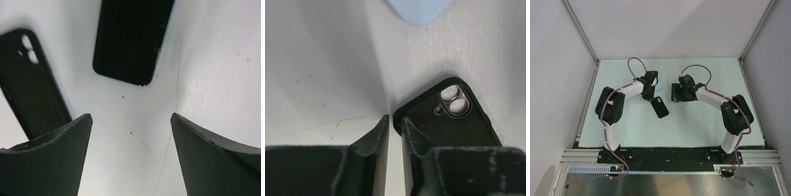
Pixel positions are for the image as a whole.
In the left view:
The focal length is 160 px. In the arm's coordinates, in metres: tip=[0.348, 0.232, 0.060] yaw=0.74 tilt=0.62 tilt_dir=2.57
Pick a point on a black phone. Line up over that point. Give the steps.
Black phone: pixel (131, 40)
Spot straight below the gripper: (141, 96)
Gap right in the image ≈ -0.011 m
Gap up in the image ≈ 0.065 m
Image right, in the arm's axes = (cos(yaw), sin(yaw)) = (cos(0.74), sin(0.74)) = (0.738, 0.674)
Image up, in the arm's axes = (-sin(yaw), cos(yaw)) = (-0.674, 0.738)
Move = gap right × image right + gap up × image up = -0.011 × (0.738, 0.674) + 0.065 × (-0.674, 0.738) = (-0.052, 0.041) m
Goal = tip + move = (0.348, 0.232) + (-0.052, 0.041) = (0.296, 0.273) m
Distance to move = √((-0.052)² + 0.041²) = 0.066 m
Already lined up (within 0.02 m)? 0.066 ≥ 0.02, so no
